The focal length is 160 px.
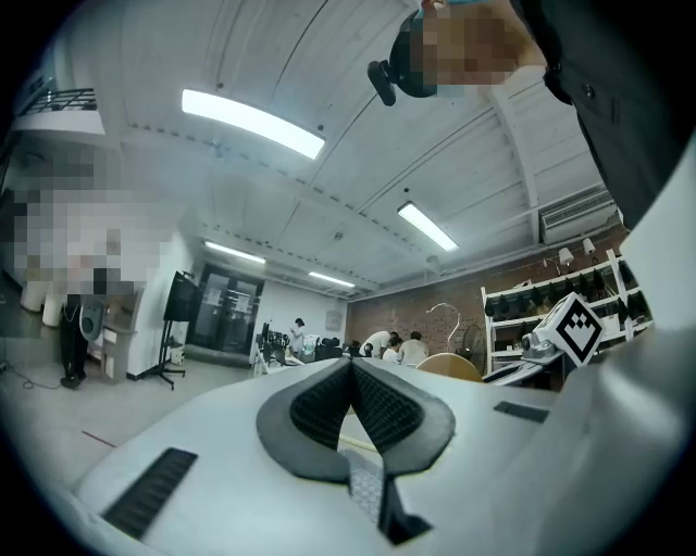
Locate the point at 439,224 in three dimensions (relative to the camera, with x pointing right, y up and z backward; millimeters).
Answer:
(1348, 776, -2197)

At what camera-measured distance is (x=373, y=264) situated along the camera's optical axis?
3.685 m

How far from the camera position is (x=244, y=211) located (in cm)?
226.5

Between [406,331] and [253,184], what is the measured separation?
4.147 metres

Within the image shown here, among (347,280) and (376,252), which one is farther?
(347,280)

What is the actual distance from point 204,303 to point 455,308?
591.0 cm

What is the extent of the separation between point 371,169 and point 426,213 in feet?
3.273

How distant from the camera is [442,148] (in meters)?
1.201

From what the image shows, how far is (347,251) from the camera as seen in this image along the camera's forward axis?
325.0cm

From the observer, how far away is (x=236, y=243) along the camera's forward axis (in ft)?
9.517

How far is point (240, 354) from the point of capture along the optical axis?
3.722 meters

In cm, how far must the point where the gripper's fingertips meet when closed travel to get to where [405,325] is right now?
413.1

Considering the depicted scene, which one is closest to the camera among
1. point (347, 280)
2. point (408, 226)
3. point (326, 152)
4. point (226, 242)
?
point (326, 152)

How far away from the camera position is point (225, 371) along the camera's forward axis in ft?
9.227

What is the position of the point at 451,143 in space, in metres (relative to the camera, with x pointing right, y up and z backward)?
(0.962, 1.244, -1.135)

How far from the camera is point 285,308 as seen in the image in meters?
4.629

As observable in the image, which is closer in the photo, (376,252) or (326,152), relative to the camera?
(326,152)

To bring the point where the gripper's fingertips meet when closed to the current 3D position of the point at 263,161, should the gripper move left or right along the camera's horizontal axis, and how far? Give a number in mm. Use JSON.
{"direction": "left", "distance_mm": 942}

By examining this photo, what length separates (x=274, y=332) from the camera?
256.6 cm

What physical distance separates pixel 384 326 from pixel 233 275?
4462 millimetres

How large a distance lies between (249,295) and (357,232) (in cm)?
359.5

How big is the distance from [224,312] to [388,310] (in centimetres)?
447.5

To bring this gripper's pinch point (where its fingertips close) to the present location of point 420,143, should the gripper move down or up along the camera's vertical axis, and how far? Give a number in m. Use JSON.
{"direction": "up", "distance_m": 1.291}

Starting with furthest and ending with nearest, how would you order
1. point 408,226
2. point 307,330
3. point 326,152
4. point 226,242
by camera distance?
point 307,330 → point 226,242 → point 408,226 → point 326,152

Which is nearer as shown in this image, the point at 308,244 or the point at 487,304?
the point at 487,304

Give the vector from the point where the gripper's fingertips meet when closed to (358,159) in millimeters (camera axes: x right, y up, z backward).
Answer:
(87, 1247, -1347)

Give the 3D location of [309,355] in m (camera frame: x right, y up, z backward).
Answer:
(-0.860, -1.731, -3.315)
